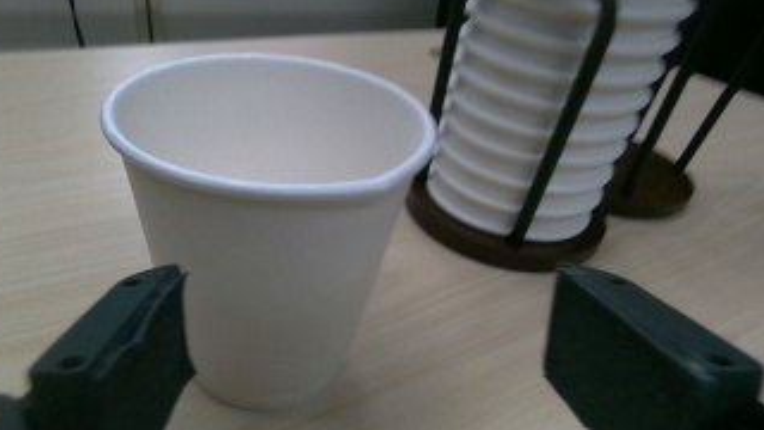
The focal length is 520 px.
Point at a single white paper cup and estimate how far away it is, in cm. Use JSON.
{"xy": [266, 216], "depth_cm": 11.4}
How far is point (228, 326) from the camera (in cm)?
14.4
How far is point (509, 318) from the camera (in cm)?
22.6
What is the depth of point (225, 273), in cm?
12.9
